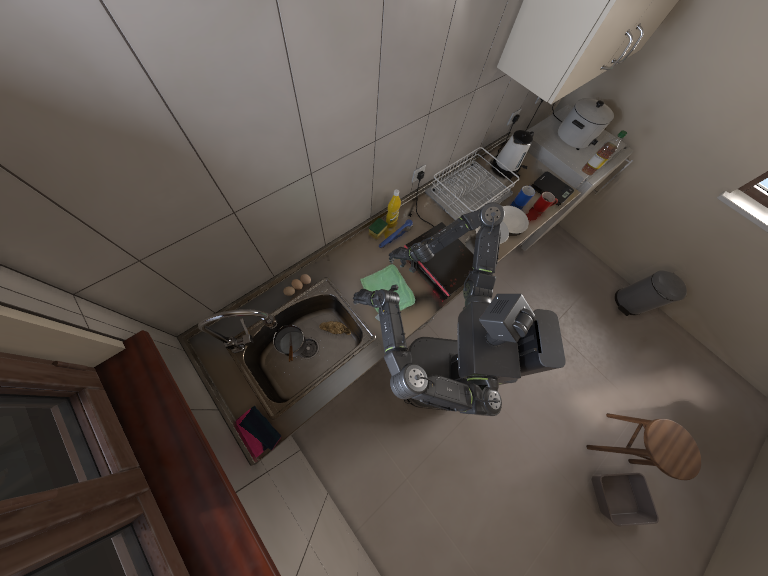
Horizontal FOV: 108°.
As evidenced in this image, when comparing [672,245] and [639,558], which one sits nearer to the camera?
[639,558]

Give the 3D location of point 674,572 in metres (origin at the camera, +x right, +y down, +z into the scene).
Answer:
(1.759, 1.723, 1.695)

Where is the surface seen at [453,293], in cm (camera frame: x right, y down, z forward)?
(35.8, 2.8, 144.0)

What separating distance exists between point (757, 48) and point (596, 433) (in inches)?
91.09

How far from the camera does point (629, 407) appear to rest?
2071mm

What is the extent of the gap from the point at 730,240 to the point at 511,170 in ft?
5.040

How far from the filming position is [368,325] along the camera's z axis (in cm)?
133.5

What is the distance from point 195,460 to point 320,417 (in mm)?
1205

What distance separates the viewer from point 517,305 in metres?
0.823

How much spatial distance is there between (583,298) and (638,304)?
369 mm

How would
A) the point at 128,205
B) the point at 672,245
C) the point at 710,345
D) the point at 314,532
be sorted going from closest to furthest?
the point at 128,205 < the point at 314,532 < the point at 672,245 < the point at 710,345

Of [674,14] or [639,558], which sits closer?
[674,14]

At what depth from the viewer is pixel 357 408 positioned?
1.917 meters

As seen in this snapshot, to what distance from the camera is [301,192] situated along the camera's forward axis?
3.464 ft

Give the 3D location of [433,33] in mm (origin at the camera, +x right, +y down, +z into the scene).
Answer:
(161, -829, 911)

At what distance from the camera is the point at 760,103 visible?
1462 mm

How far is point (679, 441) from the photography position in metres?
1.573

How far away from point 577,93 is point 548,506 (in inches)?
111.55

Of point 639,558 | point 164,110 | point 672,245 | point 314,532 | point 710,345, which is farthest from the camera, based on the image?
point 710,345

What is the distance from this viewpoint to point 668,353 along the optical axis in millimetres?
2271

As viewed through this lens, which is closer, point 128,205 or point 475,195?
point 128,205

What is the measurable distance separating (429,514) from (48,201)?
85.19 inches

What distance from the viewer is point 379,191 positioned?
1410 millimetres
